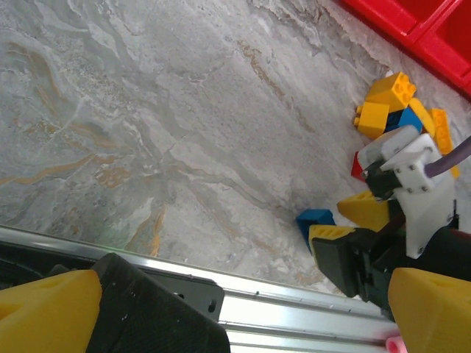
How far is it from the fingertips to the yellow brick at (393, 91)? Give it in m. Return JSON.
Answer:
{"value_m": 0.324}
